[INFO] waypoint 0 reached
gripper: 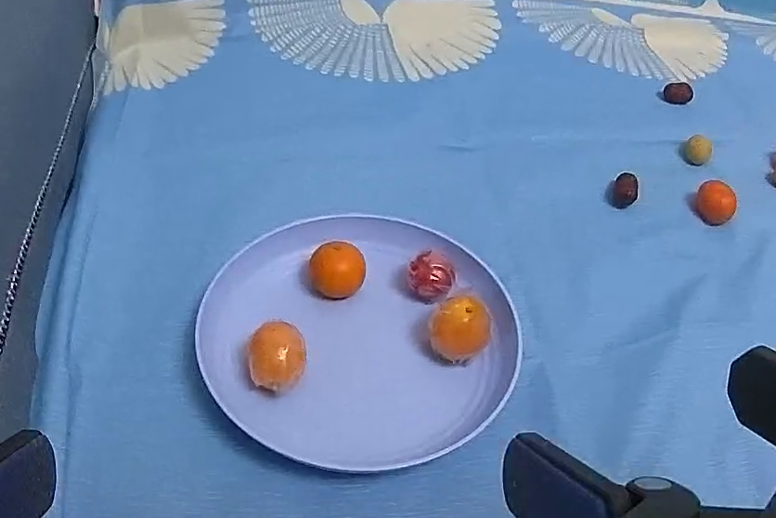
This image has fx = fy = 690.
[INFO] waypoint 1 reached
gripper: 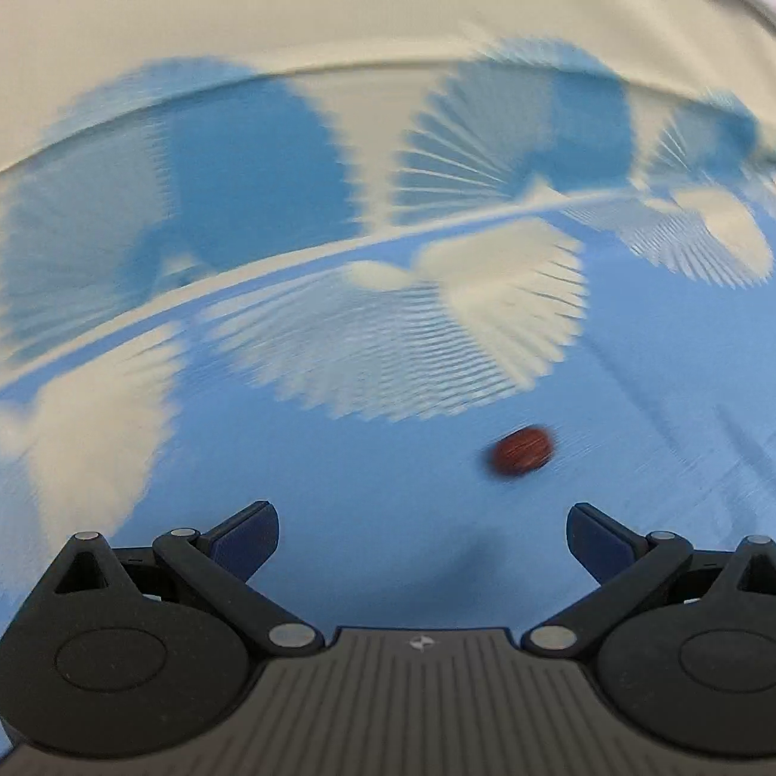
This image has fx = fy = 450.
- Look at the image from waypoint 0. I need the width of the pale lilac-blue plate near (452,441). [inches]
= 7.9
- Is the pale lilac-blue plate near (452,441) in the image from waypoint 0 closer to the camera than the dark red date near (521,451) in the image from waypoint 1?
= No.
